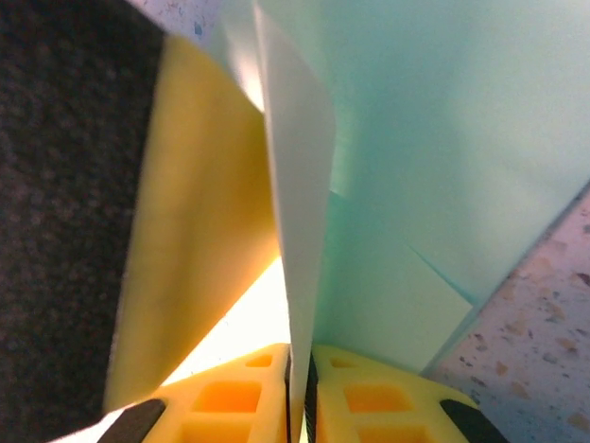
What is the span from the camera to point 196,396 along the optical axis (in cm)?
6.5

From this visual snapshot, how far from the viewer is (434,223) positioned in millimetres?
73

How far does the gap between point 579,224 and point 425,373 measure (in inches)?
1.60

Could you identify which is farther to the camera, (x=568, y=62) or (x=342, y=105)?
(x=342, y=105)

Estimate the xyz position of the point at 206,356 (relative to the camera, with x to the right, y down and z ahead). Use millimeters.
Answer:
(-29, 44, 121)

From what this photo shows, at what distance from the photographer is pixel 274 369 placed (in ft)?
0.24

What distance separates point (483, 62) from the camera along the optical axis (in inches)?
2.54

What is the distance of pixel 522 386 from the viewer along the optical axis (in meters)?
0.07

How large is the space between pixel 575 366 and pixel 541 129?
0.04 m

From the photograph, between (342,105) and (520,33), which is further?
(342,105)

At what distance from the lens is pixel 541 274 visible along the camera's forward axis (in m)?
0.06

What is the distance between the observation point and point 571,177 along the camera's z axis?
0.06 meters

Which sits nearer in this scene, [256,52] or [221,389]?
[221,389]

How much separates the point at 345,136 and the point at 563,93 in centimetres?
4.0

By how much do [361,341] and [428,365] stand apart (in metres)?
0.02

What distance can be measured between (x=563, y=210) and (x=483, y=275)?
17mm

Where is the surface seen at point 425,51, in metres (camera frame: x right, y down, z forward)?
(0.025, -0.032, 0.070)

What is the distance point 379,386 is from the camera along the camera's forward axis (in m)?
0.07

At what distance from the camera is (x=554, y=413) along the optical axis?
0.210 feet

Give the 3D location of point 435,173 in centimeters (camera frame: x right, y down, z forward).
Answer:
(2.7, -0.9, 7.2)
